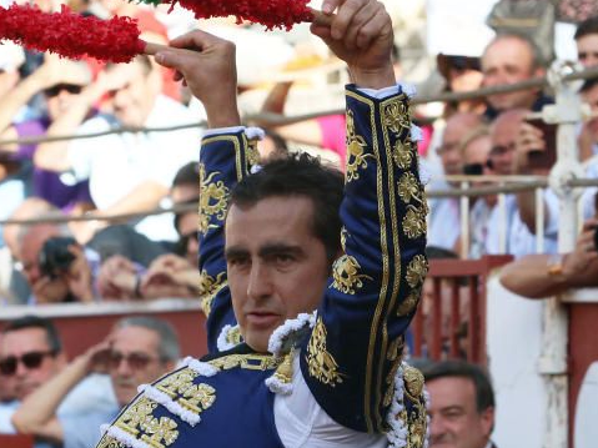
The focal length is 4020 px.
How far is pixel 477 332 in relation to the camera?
39.4 feet

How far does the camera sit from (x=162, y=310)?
1382cm

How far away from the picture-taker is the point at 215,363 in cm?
579

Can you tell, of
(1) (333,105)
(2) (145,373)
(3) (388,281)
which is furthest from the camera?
(1) (333,105)

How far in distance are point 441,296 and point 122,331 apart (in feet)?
5.46

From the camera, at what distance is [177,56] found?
6140mm

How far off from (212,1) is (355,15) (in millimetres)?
187

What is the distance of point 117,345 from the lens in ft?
44.9

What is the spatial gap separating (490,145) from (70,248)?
2651mm

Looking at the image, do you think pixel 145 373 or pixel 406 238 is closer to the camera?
pixel 406 238

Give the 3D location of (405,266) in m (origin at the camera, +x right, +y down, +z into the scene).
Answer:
(0.14, 0.05, 5.21)

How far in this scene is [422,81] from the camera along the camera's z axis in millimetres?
15396

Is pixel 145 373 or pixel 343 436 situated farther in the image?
pixel 145 373

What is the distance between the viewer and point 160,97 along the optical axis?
53.9 feet

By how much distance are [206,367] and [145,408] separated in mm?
127

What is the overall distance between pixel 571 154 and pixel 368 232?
20.3 feet

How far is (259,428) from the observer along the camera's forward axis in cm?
552

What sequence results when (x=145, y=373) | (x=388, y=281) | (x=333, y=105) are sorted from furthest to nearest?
1. (x=333, y=105)
2. (x=145, y=373)
3. (x=388, y=281)

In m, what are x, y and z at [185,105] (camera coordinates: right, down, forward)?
(-0.46, -0.48, 16.30)

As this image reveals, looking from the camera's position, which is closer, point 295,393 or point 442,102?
point 295,393

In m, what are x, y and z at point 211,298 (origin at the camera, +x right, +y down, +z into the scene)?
(-0.14, 0.12, 6.58)

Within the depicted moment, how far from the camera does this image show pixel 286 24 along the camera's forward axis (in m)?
5.34

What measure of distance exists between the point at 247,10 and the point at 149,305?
8.72m
